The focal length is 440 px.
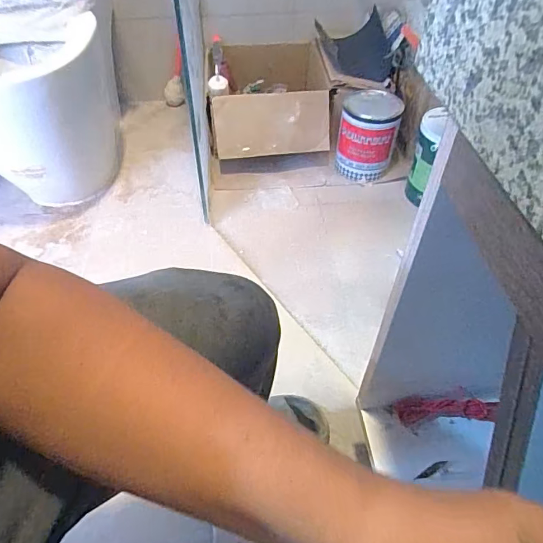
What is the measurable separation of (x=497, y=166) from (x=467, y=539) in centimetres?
16.1

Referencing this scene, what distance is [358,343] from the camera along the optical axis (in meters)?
0.955

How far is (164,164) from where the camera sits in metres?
1.344

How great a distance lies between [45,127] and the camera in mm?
944

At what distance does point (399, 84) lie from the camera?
1.293 m

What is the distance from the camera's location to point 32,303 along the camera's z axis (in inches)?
9.46

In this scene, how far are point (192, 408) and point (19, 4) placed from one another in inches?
51.49

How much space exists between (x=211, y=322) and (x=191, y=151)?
3.728 ft

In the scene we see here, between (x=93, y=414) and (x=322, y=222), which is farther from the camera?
(x=322, y=222)

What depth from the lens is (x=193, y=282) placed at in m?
0.349

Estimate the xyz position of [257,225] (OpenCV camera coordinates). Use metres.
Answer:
(-0.041, -0.131, 1.221)

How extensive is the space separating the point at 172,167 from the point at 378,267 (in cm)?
69.1

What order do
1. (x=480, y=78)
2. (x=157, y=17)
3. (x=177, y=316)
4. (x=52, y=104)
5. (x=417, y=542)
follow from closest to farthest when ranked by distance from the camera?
(x=417, y=542), (x=480, y=78), (x=177, y=316), (x=52, y=104), (x=157, y=17)

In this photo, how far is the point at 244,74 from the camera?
1.530 metres

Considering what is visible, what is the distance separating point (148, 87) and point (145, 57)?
0.098m

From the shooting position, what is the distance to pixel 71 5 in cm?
109.1

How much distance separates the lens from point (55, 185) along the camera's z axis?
1069 millimetres

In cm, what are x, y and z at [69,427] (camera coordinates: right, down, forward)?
(-10.3, 8.0, 22.2)

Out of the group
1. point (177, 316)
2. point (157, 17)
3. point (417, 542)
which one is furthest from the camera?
point (157, 17)

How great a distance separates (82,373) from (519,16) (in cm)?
26.5

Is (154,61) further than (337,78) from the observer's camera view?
Yes

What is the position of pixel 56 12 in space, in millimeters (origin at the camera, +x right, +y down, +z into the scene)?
(-552, -666, 1085)

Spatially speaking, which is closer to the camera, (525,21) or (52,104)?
(525,21)
